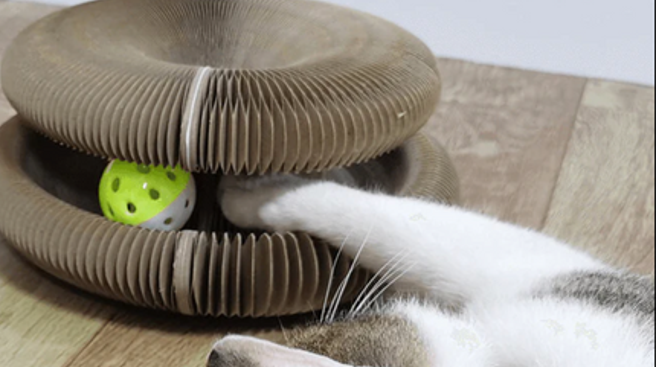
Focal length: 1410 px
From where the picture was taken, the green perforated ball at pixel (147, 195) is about 64 centimeters away.
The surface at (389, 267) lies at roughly 61 centimeters from the camera.
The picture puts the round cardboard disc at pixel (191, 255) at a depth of 62 centimeters.
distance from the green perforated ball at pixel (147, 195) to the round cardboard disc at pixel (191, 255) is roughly 4 centimeters
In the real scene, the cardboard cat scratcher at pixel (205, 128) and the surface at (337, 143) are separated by 6 centimeters, point to point.
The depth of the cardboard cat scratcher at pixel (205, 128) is 61 centimeters.
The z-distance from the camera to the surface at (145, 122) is 61 centimeters.
